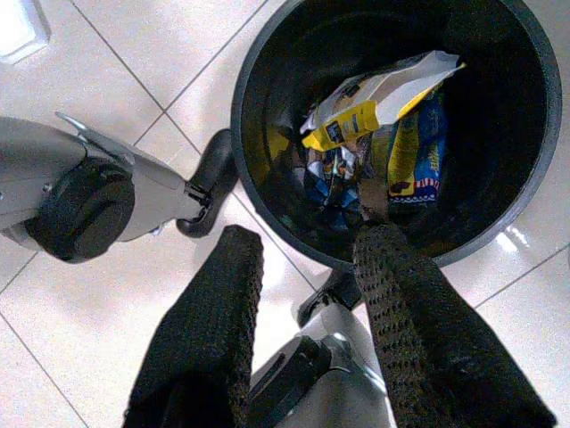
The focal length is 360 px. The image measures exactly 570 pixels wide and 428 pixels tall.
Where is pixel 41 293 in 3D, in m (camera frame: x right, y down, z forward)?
(-0.478, 0.157, 0.695)

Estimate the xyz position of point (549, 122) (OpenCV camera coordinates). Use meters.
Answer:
(0.201, -0.069, 0.265)

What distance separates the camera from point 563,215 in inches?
19.42

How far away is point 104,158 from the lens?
28.4 centimetres

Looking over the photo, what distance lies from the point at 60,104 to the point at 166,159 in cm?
23.2

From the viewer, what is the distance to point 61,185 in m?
0.243

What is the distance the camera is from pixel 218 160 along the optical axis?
0.571 m

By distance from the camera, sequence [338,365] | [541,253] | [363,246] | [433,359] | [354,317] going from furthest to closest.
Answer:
1. [541,253]
2. [354,317]
3. [338,365]
4. [363,246]
5. [433,359]

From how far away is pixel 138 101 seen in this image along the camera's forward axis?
23.91 inches

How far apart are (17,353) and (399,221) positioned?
32.02 inches

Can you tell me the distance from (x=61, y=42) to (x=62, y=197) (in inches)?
21.02

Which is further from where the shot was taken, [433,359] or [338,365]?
[338,365]

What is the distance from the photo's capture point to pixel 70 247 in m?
0.253

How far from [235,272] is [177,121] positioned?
575 mm

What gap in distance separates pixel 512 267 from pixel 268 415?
1.497 ft

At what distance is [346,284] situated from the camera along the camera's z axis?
55.4 cm

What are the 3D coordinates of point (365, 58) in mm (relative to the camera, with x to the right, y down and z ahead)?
(99, -191, 429)

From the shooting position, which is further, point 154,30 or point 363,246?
point 154,30

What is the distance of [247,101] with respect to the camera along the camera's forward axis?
0.339m

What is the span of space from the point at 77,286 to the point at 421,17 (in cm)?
70.3

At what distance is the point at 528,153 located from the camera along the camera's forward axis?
0.285 m

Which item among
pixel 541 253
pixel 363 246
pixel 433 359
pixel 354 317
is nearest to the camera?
pixel 433 359

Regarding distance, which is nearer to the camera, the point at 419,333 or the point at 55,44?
the point at 419,333
